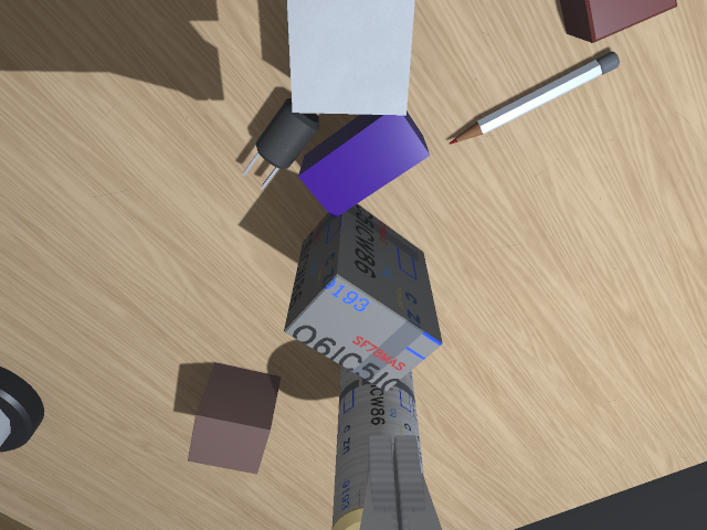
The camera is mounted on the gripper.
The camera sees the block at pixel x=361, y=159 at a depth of 25.1 cm.
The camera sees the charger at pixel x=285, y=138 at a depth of 25.5 cm.
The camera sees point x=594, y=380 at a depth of 37.7 cm.
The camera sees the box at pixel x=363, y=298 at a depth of 22.7 cm.
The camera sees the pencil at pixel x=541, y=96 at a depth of 25.7 cm.
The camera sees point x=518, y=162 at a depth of 28.5 cm.
